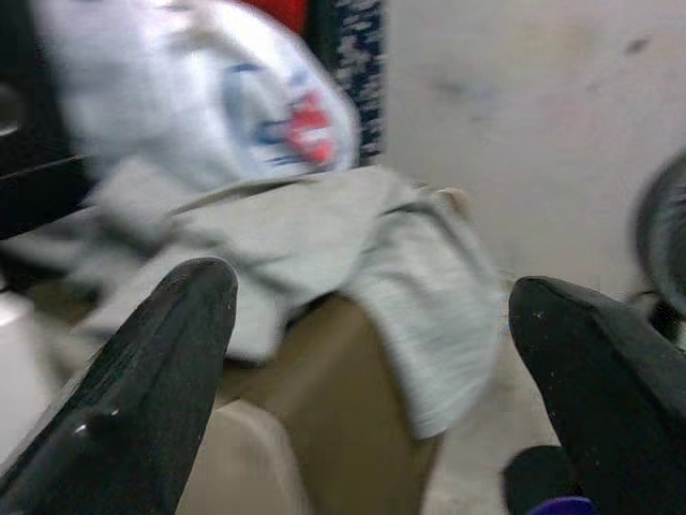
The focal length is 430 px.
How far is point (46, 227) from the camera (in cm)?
25.9
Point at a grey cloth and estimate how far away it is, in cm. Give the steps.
Position in the image: (358, 233)
Endpoints: (97, 207), (497, 333)
Apparent size = √((497 − 97)² + (333 − 207)²) = 419 px
Physical size ≈ 30.1 cm
Depth = focal length × physical size / apparent size = 430 × 30.1 / 419 = 30.9 cm
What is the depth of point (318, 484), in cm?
23.7
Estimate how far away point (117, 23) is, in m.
0.312
